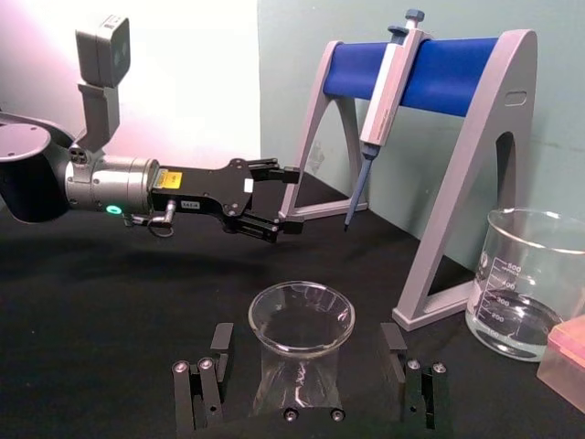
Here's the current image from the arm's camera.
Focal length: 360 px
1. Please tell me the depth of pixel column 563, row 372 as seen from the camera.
286mm.
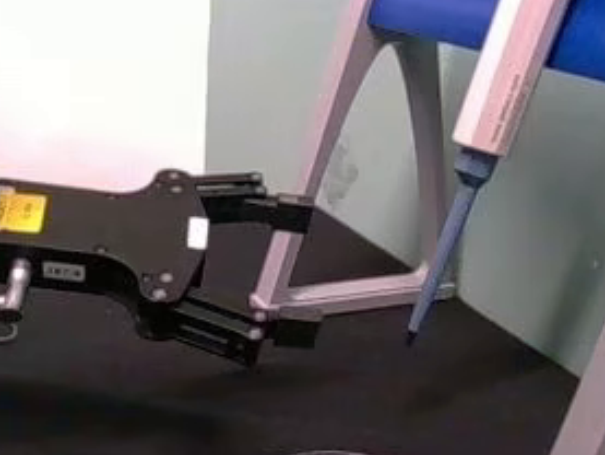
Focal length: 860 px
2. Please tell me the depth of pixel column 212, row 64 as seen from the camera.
1102mm.
